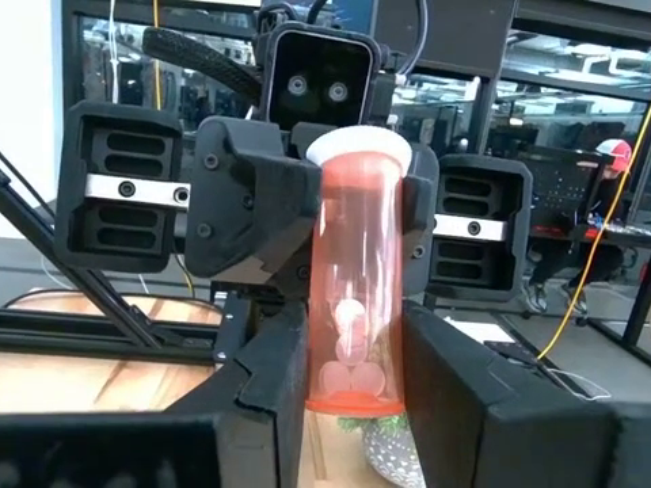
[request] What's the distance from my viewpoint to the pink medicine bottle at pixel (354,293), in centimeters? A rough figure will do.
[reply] 10 cm
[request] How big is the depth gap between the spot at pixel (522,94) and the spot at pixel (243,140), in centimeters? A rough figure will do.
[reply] 354 cm
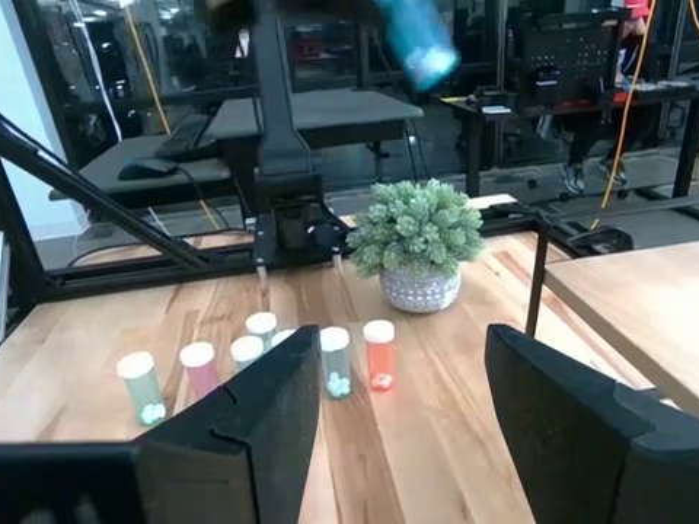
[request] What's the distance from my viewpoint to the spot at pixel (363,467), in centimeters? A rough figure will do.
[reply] 35 cm
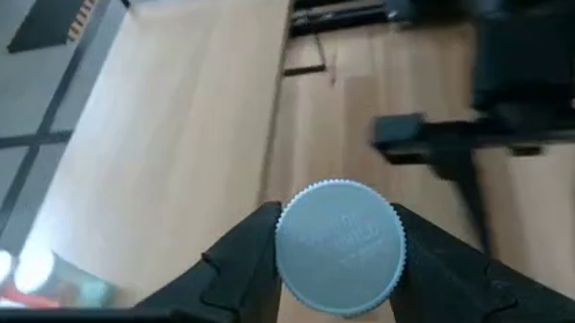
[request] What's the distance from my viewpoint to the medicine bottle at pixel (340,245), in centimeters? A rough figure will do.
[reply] 8 cm
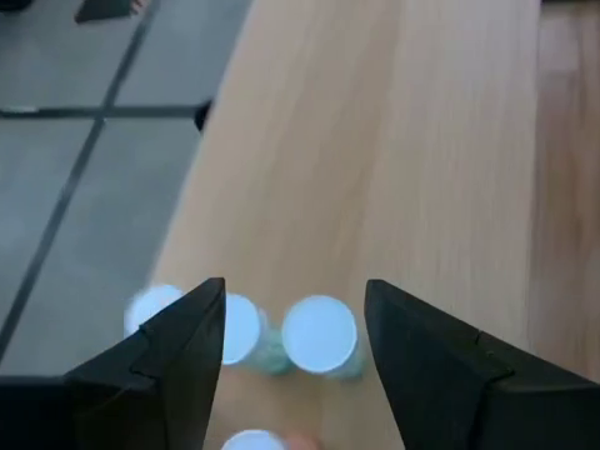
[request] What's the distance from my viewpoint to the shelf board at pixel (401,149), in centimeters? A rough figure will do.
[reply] 22 cm
